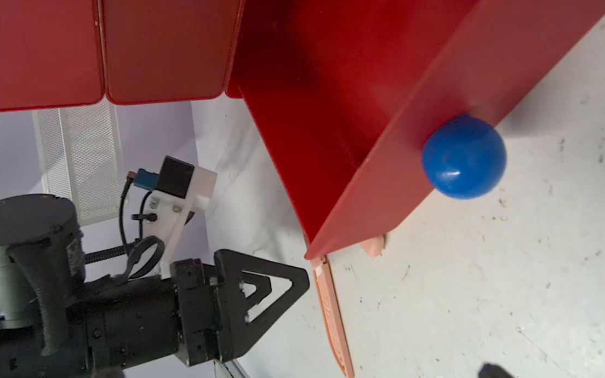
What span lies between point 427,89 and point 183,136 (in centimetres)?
59.7

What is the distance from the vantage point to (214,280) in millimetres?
275

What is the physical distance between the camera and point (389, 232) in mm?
241

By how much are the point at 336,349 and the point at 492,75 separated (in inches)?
9.83

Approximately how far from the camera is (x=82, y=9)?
0.564 ft

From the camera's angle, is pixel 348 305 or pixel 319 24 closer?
pixel 319 24

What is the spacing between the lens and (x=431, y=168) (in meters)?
0.146

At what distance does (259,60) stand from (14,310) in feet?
0.720

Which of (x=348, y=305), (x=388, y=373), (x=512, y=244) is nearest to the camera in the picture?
(x=512, y=244)

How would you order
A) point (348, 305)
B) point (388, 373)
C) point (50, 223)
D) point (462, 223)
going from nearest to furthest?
point (462, 223)
point (50, 223)
point (388, 373)
point (348, 305)

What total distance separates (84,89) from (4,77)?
0.036 meters

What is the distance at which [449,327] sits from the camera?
0.210 m

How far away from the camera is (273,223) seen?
0.397 metres

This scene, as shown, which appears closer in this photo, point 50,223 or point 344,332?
point 50,223

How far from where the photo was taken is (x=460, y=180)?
0.139 metres

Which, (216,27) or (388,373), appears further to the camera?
(388,373)

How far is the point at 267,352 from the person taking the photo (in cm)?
46.5

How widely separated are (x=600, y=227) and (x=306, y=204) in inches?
5.37

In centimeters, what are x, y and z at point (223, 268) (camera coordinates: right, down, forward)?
(-5.9, 5.5, 27.4)

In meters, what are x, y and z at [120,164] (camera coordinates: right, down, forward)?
(-0.268, -0.034, 0.536)

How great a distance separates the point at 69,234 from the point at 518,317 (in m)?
0.250

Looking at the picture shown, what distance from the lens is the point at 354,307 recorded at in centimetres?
28.6

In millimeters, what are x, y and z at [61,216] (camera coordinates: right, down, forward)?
(-148, 16, 224)
